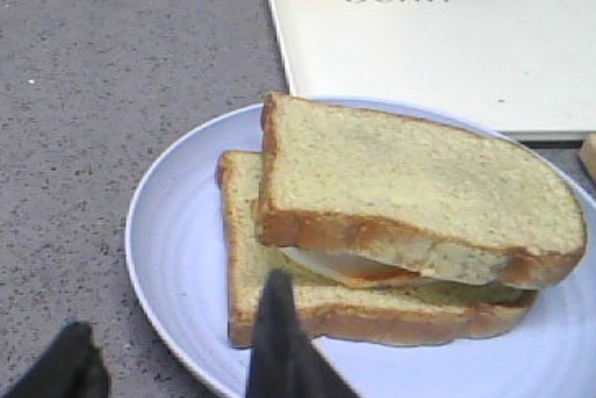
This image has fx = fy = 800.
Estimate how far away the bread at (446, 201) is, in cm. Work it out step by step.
Real span ≈ 13.9 cm
Edge pixels: (266, 165), (586, 230)
Apparent span = √((586 − 266)² + (230 − 165)²) = 327 px
Distance from the camera = focal length × real span ÷ apparent span = 800 × 13.9 ÷ 327 = 34.0 cm
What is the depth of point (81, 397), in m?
0.100
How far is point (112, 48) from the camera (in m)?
0.546
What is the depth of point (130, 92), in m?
0.505
